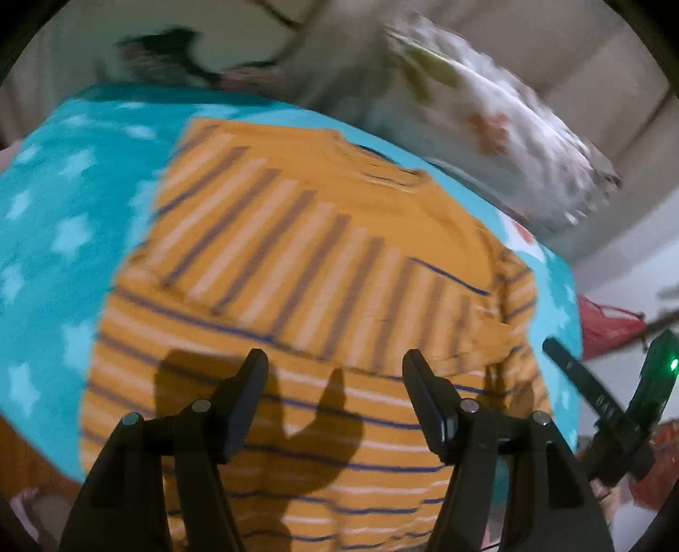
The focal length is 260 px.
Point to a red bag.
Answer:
[607, 327]

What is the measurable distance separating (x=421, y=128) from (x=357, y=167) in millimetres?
133

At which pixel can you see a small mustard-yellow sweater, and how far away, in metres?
(306, 272), 0.200 metres

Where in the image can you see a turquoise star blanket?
(55, 221)

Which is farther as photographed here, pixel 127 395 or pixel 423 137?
pixel 423 137

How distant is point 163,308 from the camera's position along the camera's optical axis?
16.4 centimetres

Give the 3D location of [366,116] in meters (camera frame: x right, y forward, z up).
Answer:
(0.046, 0.334, 0.253)

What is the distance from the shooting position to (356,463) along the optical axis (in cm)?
16.6

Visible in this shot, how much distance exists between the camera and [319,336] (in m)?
0.19

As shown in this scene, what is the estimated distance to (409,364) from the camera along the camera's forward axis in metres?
0.11

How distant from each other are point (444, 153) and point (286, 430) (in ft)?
1.30

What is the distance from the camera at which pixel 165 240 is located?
0.524ft

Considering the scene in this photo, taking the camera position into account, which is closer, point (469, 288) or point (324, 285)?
point (324, 285)

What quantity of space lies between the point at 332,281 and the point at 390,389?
102 millimetres

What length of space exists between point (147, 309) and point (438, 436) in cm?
19.9

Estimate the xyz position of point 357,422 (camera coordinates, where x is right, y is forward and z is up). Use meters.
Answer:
(0.016, 0.180, -0.105)

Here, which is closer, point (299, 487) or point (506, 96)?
point (299, 487)

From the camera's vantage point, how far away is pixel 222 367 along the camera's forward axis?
0.536 ft

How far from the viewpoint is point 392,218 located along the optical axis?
25.8 cm

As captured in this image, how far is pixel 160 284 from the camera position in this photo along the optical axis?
16.7 centimetres
